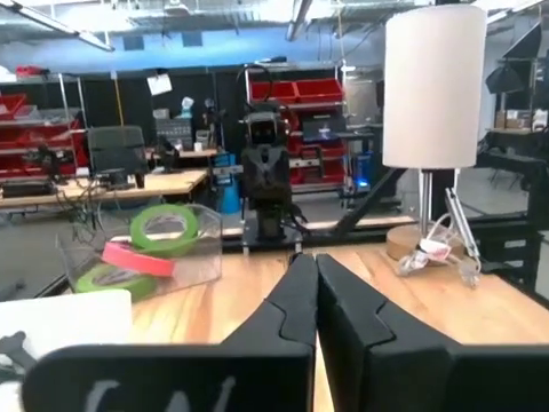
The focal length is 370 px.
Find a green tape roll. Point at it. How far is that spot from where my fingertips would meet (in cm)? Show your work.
Where the fingertips would meet: at (317, 274), depth ≈ 11.0 cm
Green tape roll: at (141, 284), depth ≈ 58.7 cm
Forward = object depth − fingertip depth = 58.7 − 11.0 = 47.7 cm
Right of the fingertips ≈ -23.6 cm
Down from the fingertips ≈ 10.1 cm
Distance = √(forward² + right² + down²) = √(47.7² + (-23.6)² + 10.1²) = 54.2 cm
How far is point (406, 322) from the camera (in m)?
0.066
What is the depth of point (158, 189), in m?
1.991
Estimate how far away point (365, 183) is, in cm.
455.2
